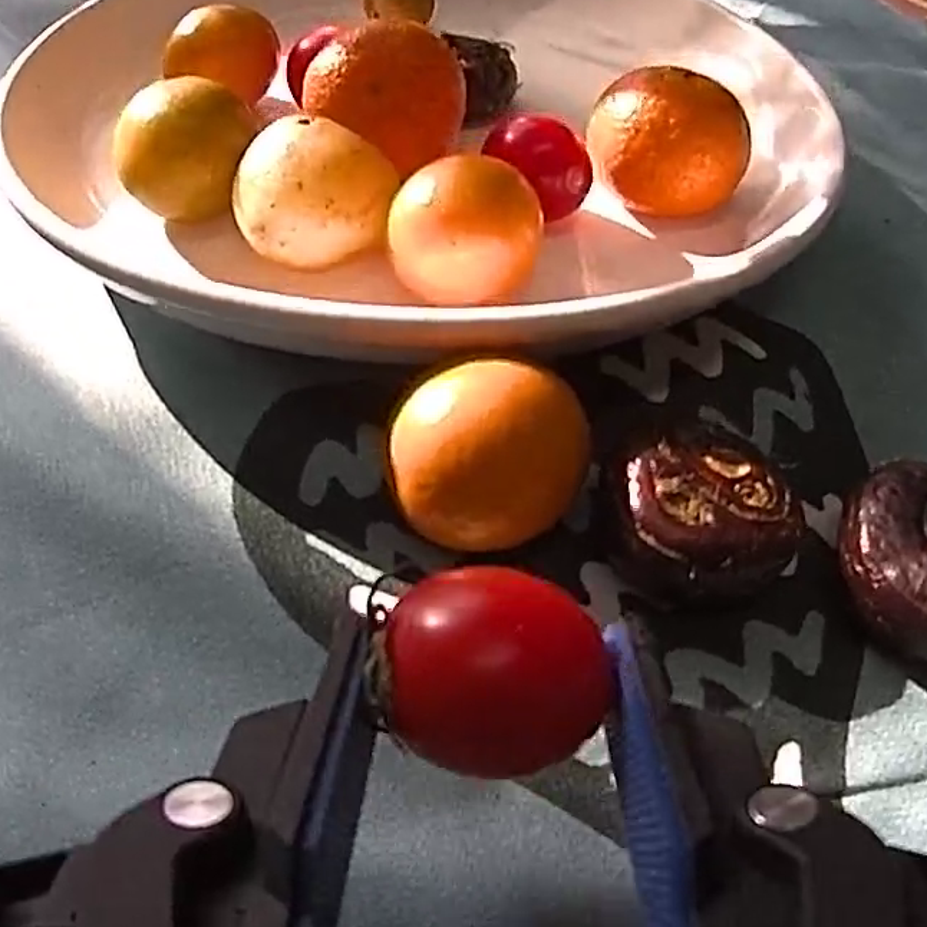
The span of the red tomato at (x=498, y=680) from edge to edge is 1.1 inches.
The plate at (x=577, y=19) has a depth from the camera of 12.9 inches.
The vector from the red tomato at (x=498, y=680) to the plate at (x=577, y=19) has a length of 11.7 inches.
